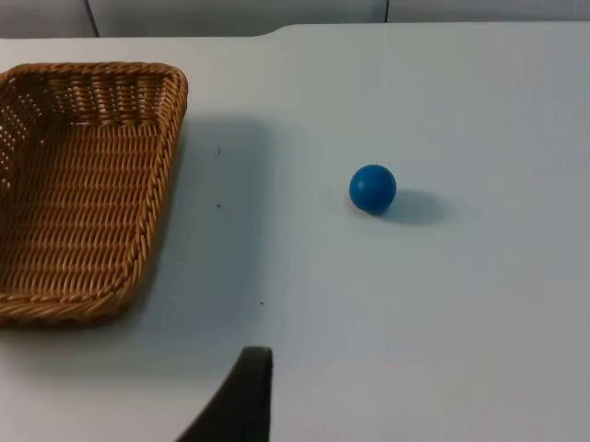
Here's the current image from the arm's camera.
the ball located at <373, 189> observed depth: 48.5 centimetres
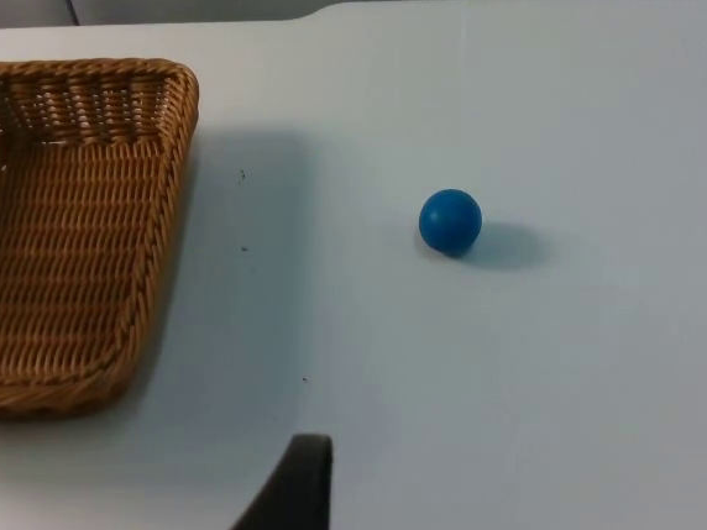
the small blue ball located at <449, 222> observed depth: 48.5 centimetres
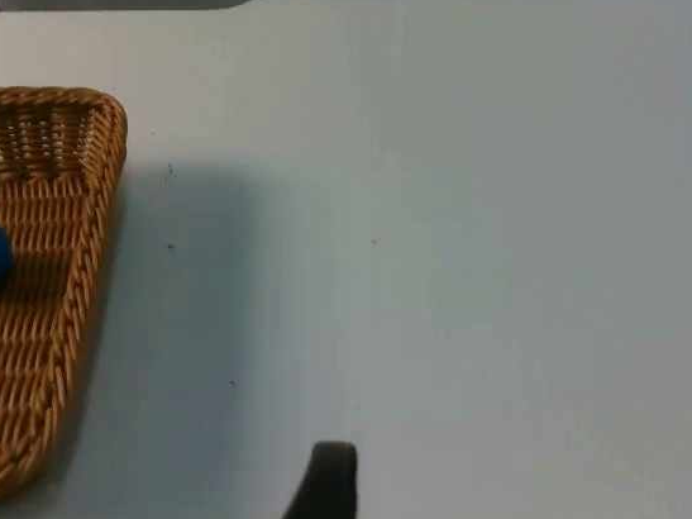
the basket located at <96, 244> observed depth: 44.4 centimetres
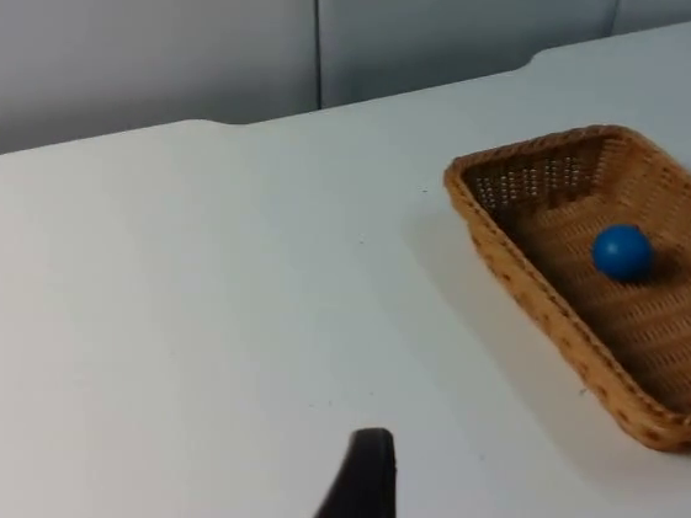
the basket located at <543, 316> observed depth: 55.8 centimetres
